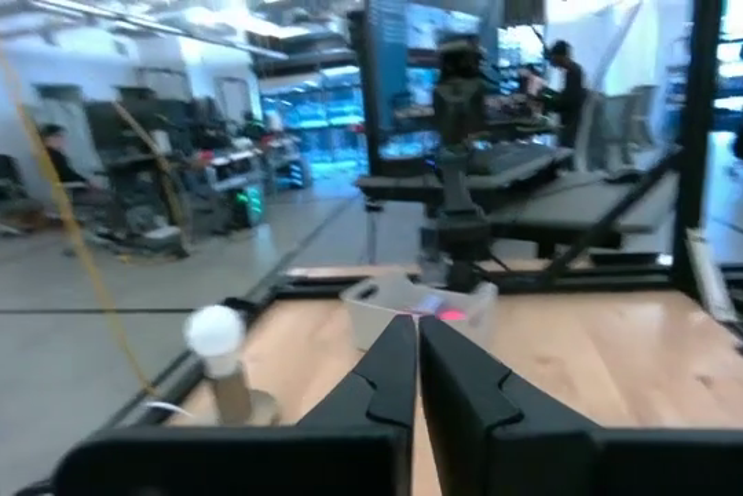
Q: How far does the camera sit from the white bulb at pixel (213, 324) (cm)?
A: approx. 47.3 centimetres
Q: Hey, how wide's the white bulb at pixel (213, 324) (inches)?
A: approx. 2.2 inches
